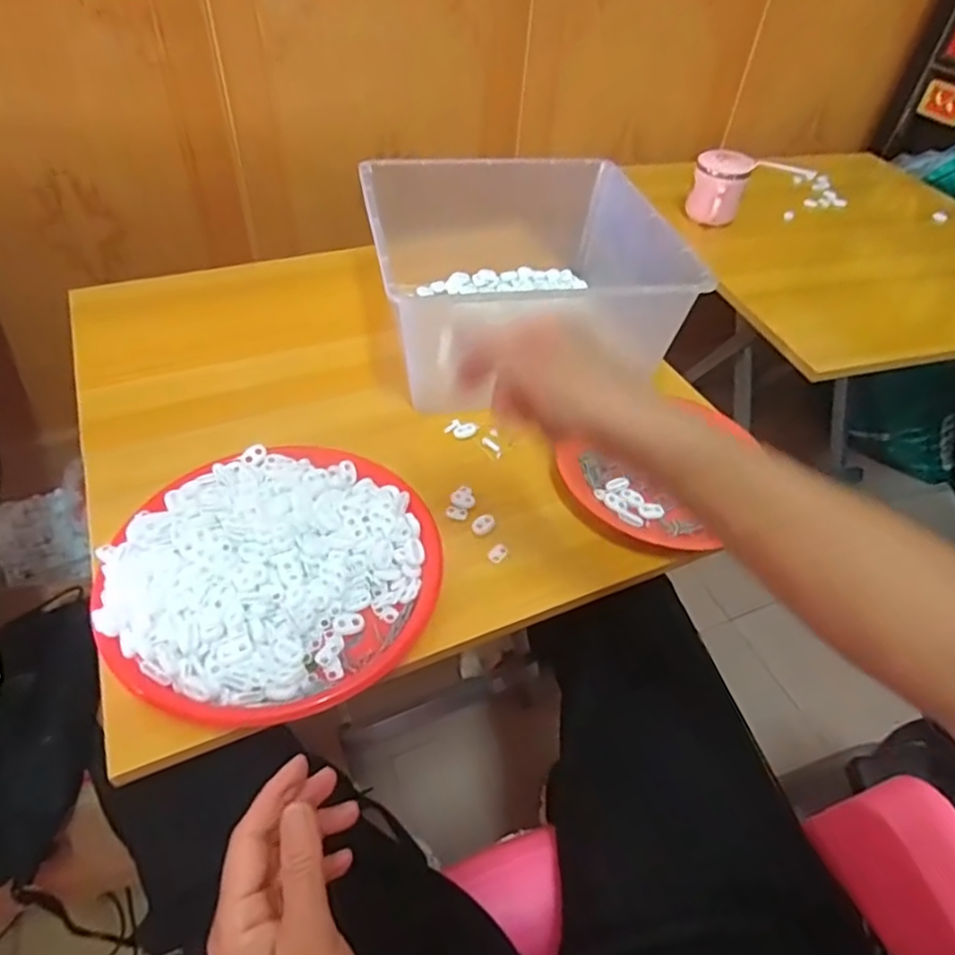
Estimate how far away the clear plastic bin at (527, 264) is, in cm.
71.5
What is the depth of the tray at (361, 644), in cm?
48.4
